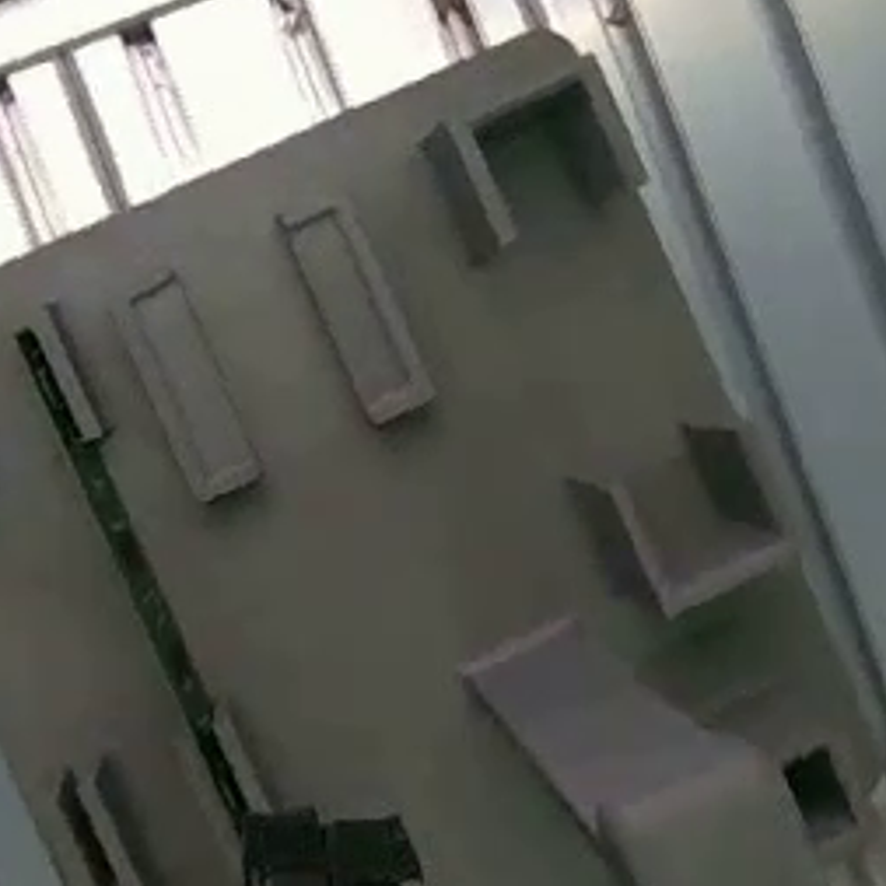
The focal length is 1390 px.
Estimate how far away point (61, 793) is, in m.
0.336
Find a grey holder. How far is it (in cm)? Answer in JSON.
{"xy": [688, 807], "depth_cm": 21.9}
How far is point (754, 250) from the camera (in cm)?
36.5
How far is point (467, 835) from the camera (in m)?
0.357
